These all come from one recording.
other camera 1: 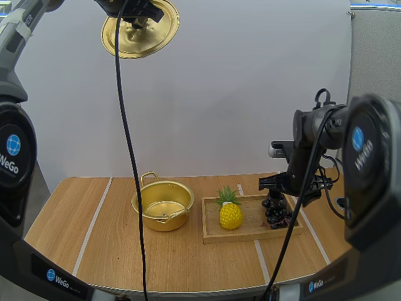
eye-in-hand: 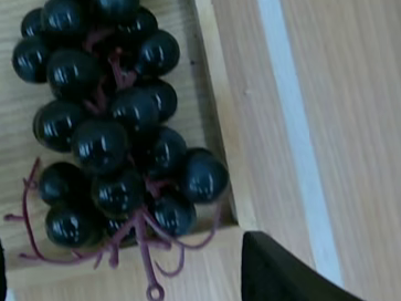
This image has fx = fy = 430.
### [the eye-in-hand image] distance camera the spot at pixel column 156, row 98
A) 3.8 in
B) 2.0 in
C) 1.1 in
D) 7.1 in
D) 7.1 in

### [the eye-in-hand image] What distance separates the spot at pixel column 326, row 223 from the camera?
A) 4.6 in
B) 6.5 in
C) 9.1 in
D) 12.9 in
C) 9.1 in

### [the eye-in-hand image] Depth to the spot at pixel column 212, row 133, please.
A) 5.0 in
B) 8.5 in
B) 8.5 in

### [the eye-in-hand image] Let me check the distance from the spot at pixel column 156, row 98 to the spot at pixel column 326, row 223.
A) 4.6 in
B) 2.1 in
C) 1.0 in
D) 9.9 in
A) 4.6 in

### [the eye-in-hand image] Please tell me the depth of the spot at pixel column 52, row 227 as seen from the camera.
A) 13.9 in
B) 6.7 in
B) 6.7 in

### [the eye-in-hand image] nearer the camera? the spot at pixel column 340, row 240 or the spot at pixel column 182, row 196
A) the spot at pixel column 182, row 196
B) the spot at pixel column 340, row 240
A) the spot at pixel column 182, row 196

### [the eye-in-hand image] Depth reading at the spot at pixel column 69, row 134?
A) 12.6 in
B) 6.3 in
B) 6.3 in

